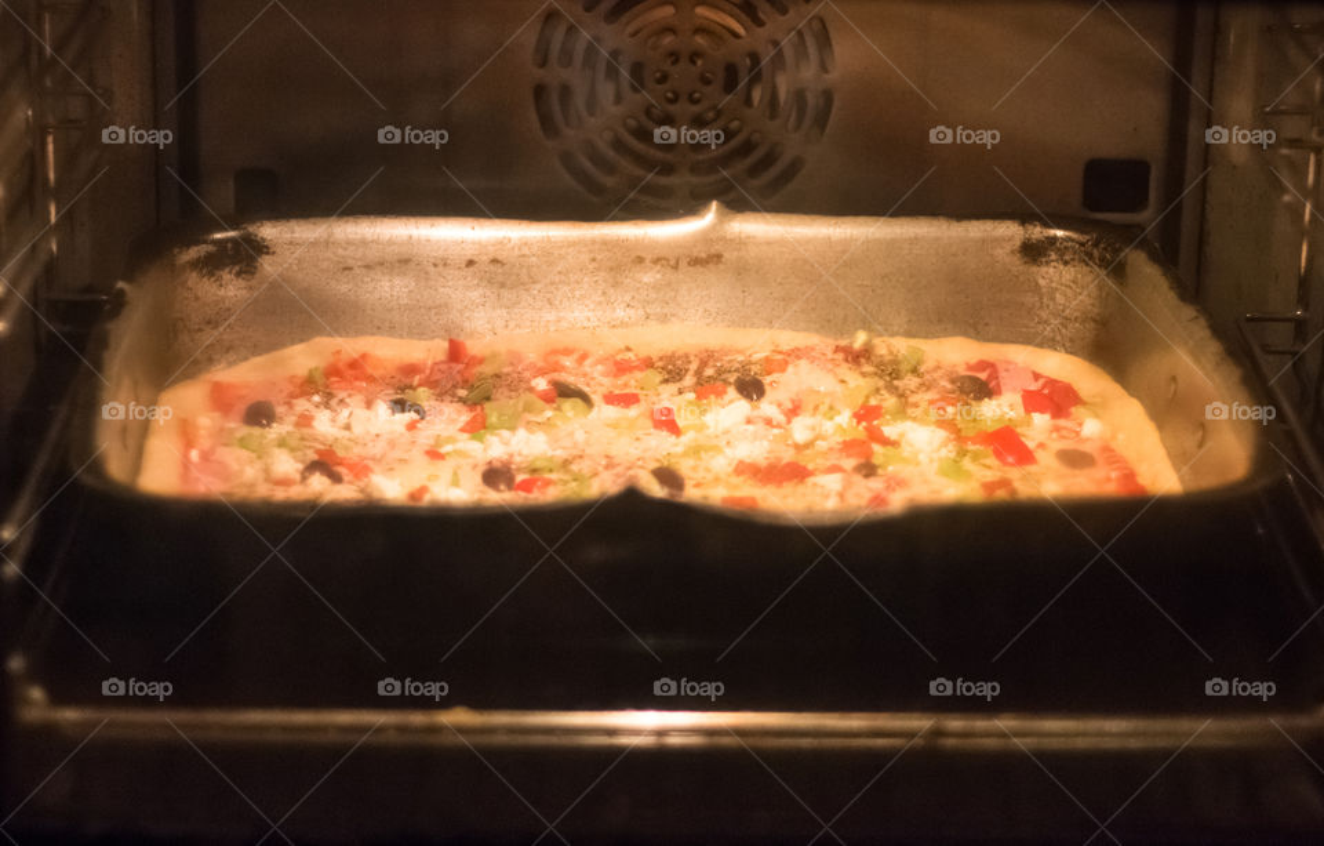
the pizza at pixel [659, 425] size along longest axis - 34 centimeters
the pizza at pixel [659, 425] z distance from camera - 71 centimeters
